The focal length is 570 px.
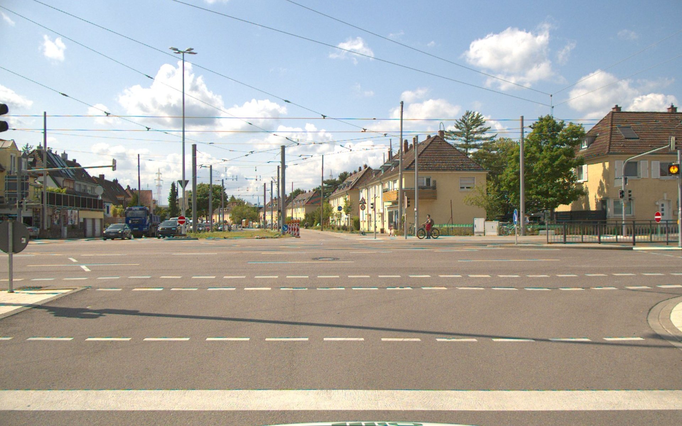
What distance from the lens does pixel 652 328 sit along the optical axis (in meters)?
7.81

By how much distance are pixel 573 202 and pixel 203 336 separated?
160 feet

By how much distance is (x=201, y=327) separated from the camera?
7.65 meters

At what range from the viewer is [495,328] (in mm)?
7687

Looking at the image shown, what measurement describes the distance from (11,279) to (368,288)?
26.2 ft

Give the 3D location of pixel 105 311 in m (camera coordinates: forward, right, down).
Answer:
(8.77, -3.68, 1.48)

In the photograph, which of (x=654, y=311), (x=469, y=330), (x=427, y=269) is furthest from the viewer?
(x=427, y=269)

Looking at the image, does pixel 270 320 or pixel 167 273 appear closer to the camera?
pixel 270 320

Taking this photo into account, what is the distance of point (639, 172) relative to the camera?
45.7 m

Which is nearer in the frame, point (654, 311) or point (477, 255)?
point (654, 311)

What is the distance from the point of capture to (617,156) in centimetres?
4548

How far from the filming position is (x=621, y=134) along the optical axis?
4749 centimetres

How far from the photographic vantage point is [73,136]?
32200mm

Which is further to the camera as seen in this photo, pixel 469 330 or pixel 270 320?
pixel 270 320

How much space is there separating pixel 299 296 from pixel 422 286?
2696 mm

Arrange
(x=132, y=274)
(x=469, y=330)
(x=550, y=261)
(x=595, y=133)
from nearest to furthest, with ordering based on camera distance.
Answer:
(x=469, y=330), (x=132, y=274), (x=550, y=261), (x=595, y=133)

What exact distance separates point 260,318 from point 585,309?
17.0 feet

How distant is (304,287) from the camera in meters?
11.4

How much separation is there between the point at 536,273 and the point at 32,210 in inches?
2047

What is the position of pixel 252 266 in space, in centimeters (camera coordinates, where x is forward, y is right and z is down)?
(1525, -251, 143)

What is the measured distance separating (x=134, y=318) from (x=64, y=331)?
3.28ft

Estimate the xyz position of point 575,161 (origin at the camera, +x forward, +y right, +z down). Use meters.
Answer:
(43.27, 17.30, -3.45)

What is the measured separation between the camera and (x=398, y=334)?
7274 mm
